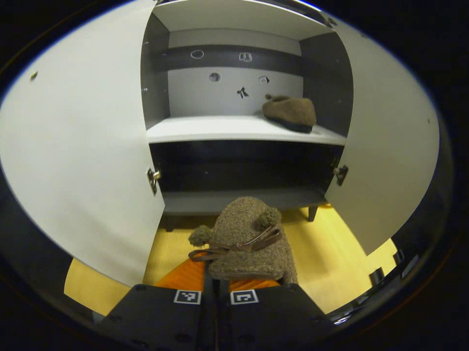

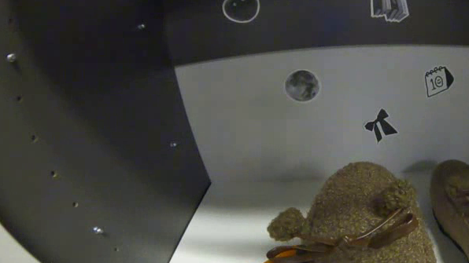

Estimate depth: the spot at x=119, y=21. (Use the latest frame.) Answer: 21.4cm
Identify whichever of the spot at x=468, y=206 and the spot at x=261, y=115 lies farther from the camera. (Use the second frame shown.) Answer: The spot at x=261, y=115
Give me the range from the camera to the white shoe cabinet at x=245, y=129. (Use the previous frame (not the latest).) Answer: 31.6cm
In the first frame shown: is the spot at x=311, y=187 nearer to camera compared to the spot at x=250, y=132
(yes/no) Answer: No
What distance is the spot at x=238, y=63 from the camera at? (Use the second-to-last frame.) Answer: 40.7cm
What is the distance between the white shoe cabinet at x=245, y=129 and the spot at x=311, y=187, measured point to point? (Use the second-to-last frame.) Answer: 30.7cm
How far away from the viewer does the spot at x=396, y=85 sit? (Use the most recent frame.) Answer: 24.4cm
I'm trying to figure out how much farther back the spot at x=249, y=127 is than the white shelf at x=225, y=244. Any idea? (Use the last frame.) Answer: 4.9cm
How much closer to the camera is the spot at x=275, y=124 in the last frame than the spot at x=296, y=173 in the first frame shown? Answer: 22.2cm
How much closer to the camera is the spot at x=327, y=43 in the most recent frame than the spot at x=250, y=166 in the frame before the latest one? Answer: 32.4cm
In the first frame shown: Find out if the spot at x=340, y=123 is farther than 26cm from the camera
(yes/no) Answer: Yes
